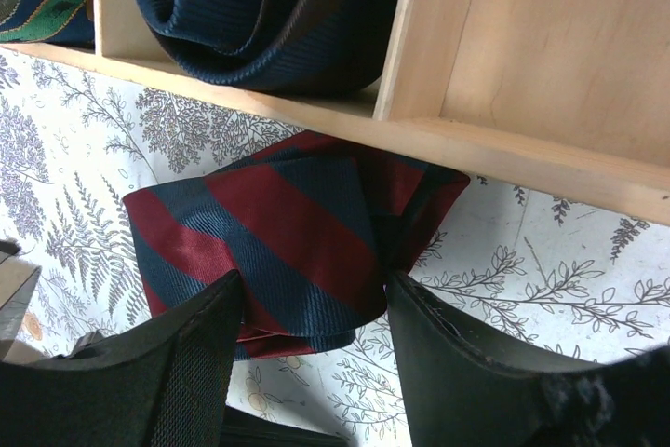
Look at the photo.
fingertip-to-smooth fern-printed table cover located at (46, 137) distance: 9 inches.
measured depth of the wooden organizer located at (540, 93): 5 inches.
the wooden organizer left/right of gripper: Right.
